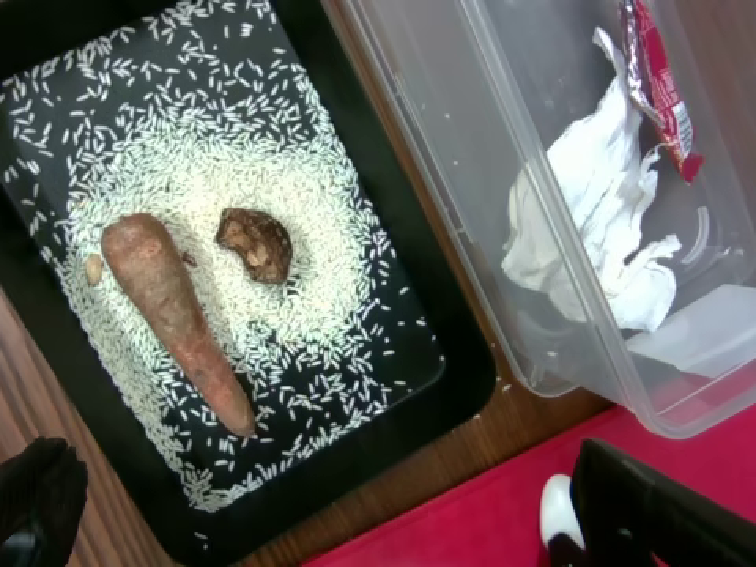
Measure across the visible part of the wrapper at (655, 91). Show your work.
Real size ≈ 2.4 cm
Opposite edges: (633, 99), (675, 85)
Size in the image = √((675 - 633)² + (99 - 85)²) = 44 px
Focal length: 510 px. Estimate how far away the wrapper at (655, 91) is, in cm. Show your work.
Depth = focal length × real size / size in the image = 510 × 2.4 / 44 = 27.8 cm
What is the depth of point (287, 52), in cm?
27.4
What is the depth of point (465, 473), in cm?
30.9
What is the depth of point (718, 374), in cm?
23.6
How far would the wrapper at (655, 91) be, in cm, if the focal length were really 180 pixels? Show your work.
Depth = focal length × real size / size in the image = 180 × 2.4 / 44 = 9.8 cm
